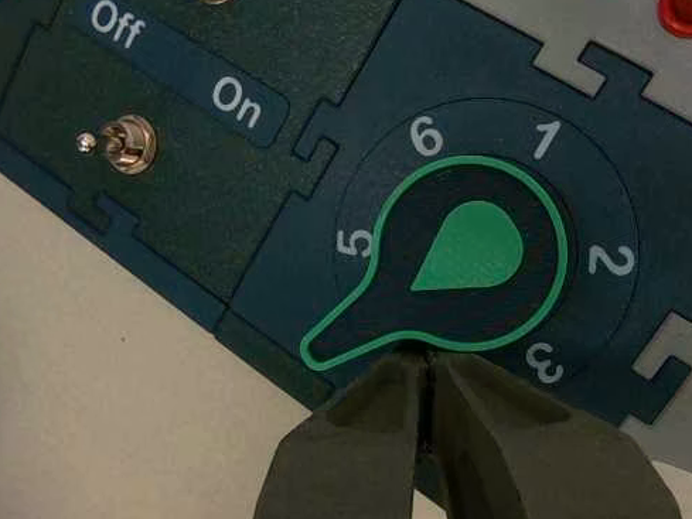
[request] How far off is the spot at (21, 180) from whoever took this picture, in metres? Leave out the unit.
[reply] 0.192
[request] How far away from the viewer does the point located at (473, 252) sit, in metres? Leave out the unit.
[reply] 0.122
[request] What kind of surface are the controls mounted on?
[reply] A dark panel of interlocking pieces
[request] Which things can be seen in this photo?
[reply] A numbered dial with a green-outlined knob, a metal toggle switch, part of a red object, and dark gripper fingers.
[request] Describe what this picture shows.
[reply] Dark gripper fingers are close to a green-outlined rotary knob on a dark control panel, with a small metal toggle switch to the left.
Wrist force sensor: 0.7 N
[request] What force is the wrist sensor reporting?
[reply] 0.7 N
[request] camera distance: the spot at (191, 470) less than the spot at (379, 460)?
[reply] No.
